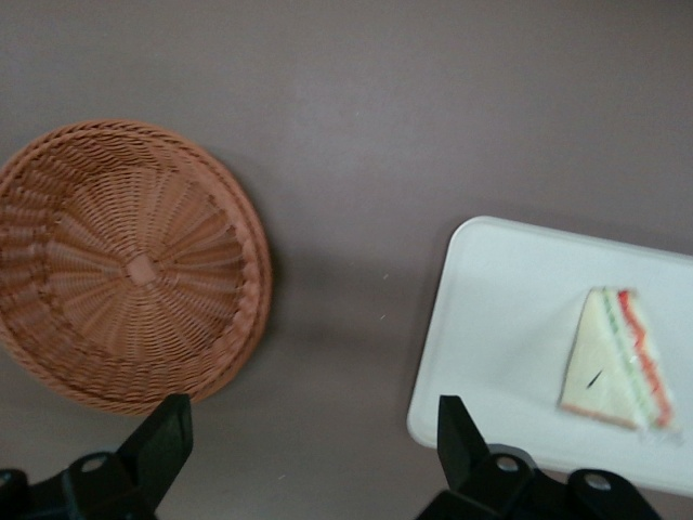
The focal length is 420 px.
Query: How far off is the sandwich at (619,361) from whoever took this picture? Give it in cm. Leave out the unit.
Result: 40.1
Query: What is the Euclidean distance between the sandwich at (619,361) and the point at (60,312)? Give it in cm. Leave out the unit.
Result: 58.2
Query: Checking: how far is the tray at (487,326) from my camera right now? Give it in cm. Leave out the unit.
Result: 46.2
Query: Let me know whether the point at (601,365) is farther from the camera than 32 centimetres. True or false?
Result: True.
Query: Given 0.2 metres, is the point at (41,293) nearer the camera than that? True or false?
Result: False.
